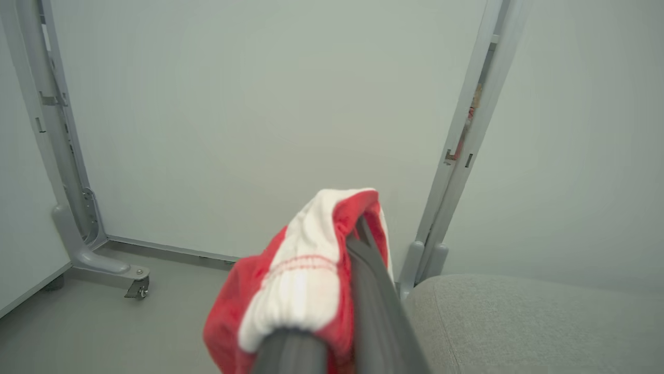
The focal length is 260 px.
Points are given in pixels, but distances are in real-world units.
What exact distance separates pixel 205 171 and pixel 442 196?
0.630m

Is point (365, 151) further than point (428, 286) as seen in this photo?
Yes

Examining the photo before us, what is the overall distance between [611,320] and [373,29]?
25.16 inches

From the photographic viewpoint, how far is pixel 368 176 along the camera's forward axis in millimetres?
651

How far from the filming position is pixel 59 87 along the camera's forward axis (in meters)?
0.595

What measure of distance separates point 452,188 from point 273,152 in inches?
18.30

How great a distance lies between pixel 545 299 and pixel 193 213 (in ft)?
2.678

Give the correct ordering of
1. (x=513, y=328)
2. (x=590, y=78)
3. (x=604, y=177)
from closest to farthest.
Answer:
(x=513, y=328), (x=590, y=78), (x=604, y=177)

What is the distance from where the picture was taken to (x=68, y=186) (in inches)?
25.87

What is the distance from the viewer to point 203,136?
642mm

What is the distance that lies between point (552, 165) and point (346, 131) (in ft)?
1.653

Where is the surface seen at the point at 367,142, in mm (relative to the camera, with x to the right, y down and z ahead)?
(86, -106, 619)

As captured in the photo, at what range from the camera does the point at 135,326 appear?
2.019ft

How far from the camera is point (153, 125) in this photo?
64.0 cm

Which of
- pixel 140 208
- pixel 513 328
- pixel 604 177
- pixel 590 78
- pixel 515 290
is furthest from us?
pixel 140 208

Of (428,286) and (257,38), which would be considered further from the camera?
(257,38)

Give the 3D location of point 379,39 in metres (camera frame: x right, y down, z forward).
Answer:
(0.102, -0.310, 0.534)

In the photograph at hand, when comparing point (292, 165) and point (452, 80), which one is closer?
point (452, 80)

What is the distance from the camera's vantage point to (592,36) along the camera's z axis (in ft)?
1.606

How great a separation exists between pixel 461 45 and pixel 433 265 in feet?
1.818

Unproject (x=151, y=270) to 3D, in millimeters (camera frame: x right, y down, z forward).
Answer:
(-566, 266, 784)

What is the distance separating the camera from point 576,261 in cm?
69.0

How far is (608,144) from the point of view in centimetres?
56.9
